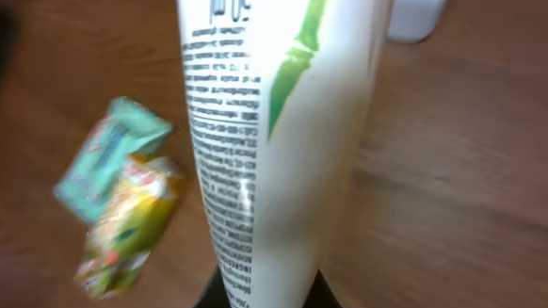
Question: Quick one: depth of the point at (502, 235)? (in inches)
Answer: 8.9 inches.

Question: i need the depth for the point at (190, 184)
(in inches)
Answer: 12.3 inches.

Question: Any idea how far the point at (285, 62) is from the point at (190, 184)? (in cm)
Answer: 28.0 centimeters.

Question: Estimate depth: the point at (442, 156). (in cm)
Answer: 24.7 centimeters.

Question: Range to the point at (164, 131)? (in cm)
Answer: 31.7 centimeters.

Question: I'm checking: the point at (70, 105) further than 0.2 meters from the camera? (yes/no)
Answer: Yes.

